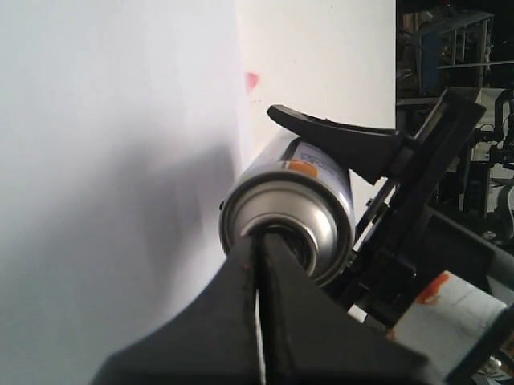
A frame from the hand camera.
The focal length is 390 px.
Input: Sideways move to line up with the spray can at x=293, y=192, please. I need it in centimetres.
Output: right: 1.2 centimetres
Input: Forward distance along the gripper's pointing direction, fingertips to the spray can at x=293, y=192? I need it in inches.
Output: 1.3 inches
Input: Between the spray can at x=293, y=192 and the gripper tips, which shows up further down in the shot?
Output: the gripper tips
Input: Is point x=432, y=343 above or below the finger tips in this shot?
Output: below
